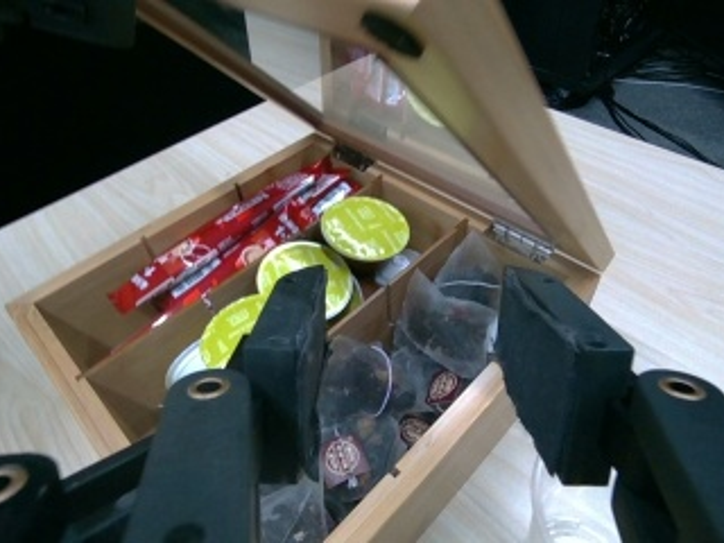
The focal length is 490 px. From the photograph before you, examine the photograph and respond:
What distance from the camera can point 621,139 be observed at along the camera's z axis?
470 mm

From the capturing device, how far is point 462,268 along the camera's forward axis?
269 millimetres

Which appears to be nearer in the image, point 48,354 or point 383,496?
point 383,496

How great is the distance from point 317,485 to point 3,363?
0.889 feet

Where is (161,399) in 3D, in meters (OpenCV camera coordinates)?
(-0.112, 0.072, 0.276)

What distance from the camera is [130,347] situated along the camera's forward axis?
0.246m

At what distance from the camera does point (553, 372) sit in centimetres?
7.5

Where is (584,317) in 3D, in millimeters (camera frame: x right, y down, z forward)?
(35, 7, 77)

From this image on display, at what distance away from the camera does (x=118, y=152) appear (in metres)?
0.766

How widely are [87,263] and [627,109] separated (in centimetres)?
183.4

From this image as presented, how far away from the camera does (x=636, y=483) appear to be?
0.065 m

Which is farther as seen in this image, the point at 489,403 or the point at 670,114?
the point at 670,114

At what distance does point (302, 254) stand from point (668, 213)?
1.004 ft

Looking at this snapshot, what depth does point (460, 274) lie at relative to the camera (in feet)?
0.881

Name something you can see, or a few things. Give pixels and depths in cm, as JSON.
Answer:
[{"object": "tea bags", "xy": [424, 340], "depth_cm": 24.7}]

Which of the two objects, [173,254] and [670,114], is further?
[670,114]

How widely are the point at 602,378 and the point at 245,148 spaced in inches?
19.01

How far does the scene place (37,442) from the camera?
0.971 ft
